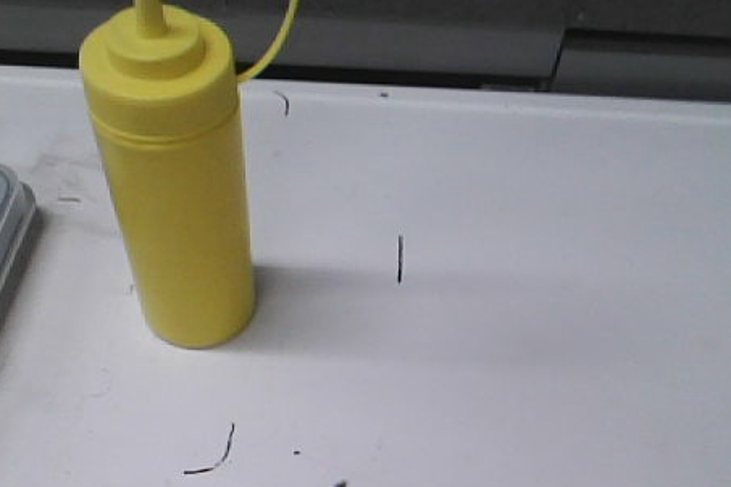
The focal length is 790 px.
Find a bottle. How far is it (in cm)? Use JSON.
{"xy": [157, 65], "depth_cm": 30.3}
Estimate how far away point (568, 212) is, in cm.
50.3
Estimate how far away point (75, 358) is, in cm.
43.1
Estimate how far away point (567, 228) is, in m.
0.49
